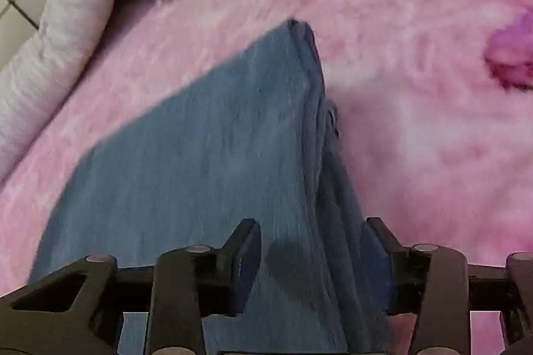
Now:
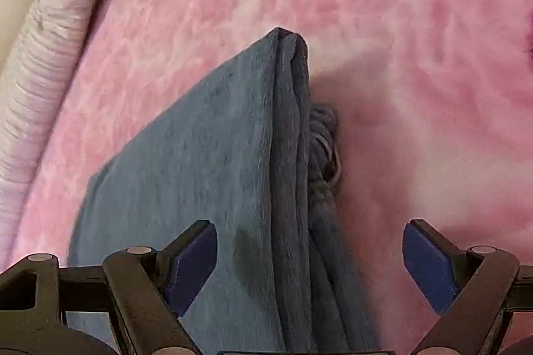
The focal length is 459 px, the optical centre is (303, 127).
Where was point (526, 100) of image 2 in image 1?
[480, 86]
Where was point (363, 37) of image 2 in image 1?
[365, 62]
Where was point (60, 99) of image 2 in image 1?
[40, 127]
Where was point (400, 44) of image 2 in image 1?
[393, 63]
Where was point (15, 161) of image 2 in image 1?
out of view
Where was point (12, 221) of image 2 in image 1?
out of view
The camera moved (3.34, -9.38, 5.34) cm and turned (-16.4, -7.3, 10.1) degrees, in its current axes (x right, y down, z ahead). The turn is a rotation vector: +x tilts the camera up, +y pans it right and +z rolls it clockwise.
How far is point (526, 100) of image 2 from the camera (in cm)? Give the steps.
Match in image 1: (480, 86)
Lens distortion: too large to triangulate
Estimated depth ≈ 14.8 cm
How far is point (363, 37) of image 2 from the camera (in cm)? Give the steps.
Match in image 1: (365, 62)
Lens distortion: small
Without the rotation = (365, 62) rotated by (16.4, 7.3, -10.1) degrees = (408, -102)
Disparity in y = -102 − 37 = -139 px
Pixels from centre = -102 − 127 = -229 px
Depth = (focal length × move down − pixels from centre × move ahead) / disparity = (459 × (-9.38) − (-229) × 5.34) / (-139) = (-4305.42 − (-1222.86)) / (-139) = -3082.56 / (-139) = 22.2 cm
